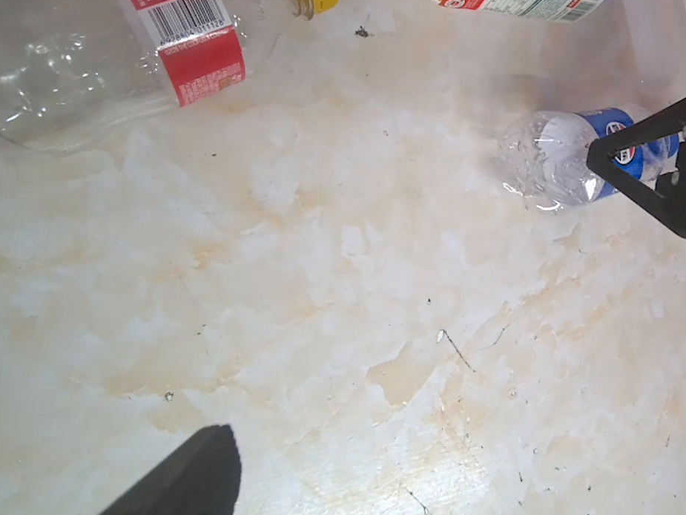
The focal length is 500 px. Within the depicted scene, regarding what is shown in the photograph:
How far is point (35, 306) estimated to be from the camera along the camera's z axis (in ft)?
0.869

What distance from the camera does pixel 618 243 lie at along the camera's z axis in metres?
0.348

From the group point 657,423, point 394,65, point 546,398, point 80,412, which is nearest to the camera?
point 80,412

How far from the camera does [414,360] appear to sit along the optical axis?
308mm

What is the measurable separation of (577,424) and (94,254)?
30.4 centimetres

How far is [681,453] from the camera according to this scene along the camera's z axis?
364 mm

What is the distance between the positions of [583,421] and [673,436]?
0.093m

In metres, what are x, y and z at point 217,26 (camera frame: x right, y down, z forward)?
(-0.052, -0.094, 0.221)

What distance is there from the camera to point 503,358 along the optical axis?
0.324 meters

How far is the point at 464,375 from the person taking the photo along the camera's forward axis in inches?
12.47

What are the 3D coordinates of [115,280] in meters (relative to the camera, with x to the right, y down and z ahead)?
(-0.101, 0.006, 0.272)

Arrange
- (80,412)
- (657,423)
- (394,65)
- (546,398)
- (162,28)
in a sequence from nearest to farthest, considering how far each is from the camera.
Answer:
1. (162,28)
2. (80,412)
3. (394,65)
4. (546,398)
5. (657,423)

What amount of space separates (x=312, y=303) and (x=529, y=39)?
0.228 meters

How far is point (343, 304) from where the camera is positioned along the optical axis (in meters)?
0.298

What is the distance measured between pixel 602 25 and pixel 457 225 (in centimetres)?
20.4

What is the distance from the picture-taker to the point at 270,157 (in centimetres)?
28.6

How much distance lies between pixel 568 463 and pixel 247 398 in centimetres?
21.6

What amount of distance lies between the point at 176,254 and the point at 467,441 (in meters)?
0.196

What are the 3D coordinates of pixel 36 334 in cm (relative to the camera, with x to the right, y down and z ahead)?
(-12.7, 2.7, 26.6)

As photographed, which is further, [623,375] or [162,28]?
[623,375]

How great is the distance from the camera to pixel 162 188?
0.275 meters

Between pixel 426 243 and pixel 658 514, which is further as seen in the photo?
pixel 658 514

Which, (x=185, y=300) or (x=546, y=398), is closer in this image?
(x=185, y=300)
